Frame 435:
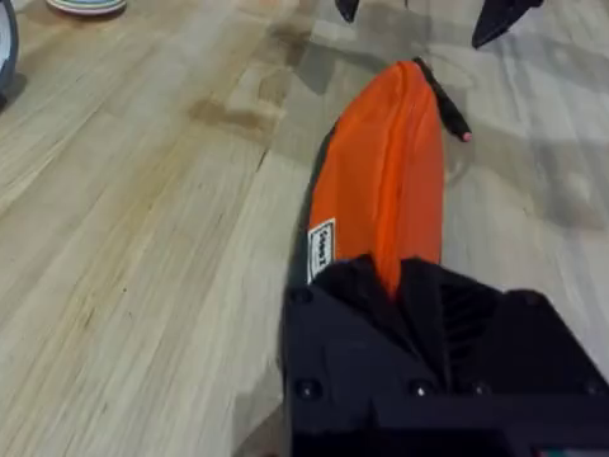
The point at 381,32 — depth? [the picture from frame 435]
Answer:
54.9 centimeters
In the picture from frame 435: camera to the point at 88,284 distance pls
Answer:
25.3 centimeters
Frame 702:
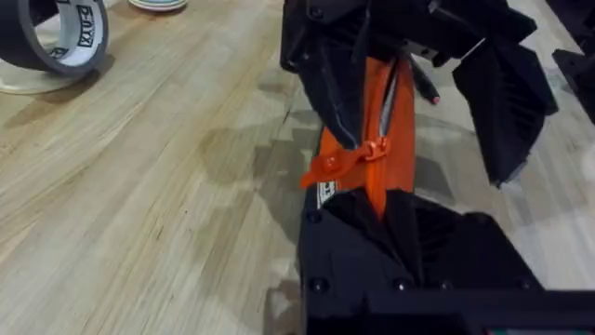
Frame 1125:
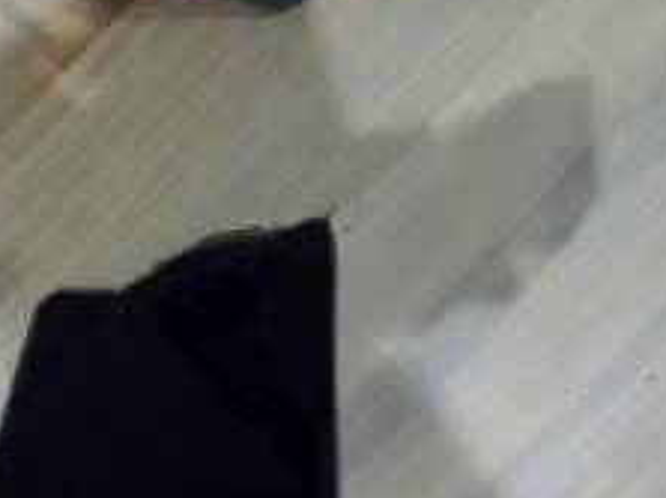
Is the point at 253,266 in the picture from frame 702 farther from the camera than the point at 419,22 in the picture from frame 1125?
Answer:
No
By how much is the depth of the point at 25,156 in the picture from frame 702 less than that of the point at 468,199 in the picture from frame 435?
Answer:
9.7 centimeters
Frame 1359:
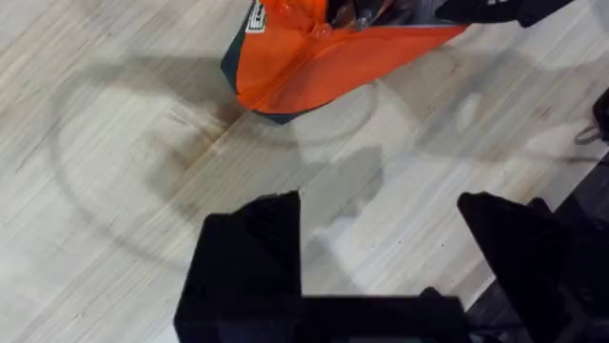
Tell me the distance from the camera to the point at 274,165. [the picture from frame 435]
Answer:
35.4 centimeters
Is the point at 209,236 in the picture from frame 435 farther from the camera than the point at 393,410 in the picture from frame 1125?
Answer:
No
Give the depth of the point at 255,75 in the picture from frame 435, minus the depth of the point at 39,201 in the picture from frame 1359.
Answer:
15.0 centimeters
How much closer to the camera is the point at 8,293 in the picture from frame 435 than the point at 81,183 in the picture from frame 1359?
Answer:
5.0 centimeters
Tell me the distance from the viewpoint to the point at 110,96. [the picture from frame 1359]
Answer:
28.5 centimeters
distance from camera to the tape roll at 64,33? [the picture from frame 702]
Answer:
34.2 centimeters
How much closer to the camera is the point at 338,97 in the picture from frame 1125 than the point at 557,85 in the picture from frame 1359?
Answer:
7.5 centimeters
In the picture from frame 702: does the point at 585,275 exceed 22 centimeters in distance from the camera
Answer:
Yes
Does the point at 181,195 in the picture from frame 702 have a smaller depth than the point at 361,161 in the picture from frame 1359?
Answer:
Yes
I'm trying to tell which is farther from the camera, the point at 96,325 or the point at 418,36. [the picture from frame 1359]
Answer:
The point at 96,325
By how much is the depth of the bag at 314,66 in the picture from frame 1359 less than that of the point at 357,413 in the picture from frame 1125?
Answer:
10.9 centimeters
